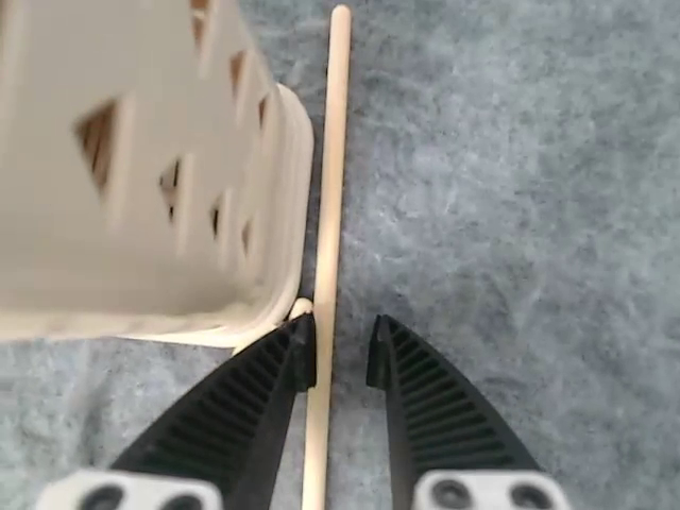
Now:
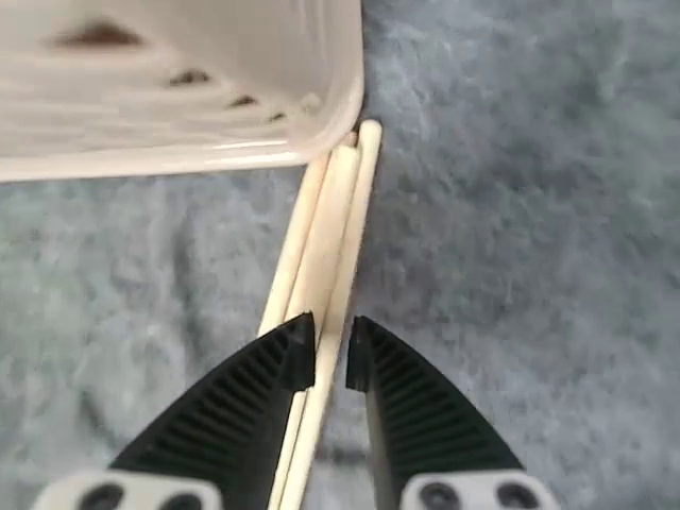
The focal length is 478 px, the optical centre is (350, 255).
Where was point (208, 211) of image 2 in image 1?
[130, 375]
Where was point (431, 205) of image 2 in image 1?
[350, 404]
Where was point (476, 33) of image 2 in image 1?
[408, 251]
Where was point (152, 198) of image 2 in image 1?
[78, 352]
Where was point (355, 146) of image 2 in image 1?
hidden
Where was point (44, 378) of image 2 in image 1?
out of view
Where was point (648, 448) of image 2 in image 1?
out of view
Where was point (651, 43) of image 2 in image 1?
[562, 285]
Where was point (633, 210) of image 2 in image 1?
[542, 441]
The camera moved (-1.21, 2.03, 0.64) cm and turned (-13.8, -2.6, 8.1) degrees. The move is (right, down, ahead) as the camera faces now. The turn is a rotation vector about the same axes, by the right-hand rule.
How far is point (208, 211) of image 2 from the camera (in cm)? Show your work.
Same point in image 1: (130, 375)
Lens distortion: small
Corrected for the turn = (130, 375) rotated by (13.8, 2.6, -8.1) degrees = (173, 283)
Parallax in y = 283 - 211 = 72 px
Pixels from centre = 283 - 255 = 28 px
Depth = (focal length * move down - pixels from centre * move ahead) / parallax = (478 * 2.03 - 28 * 0.64) / 72 = (970.34 - 17.92) / 72 = 952.42 / 72 = 13.2 cm
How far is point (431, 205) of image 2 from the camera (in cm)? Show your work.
Same point in image 1: (350, 404)
Lens distortion: small
Corrected for the turn = (350, 404) rotated by (13.8, 2.6, -8.1) degrees = (383, 282)
Parallax in y = 282 - 205 = 77 px
Pixels from centre = 282 - 255 = 27 px
Depth = (focal length * move down - pixels from centre * move ahead) / parallax = (478 * 2.03 - 27 * 0.64) / 77 = (970.34 - 17.28) / 77 = 953.06 / 77 = 12.4 cm
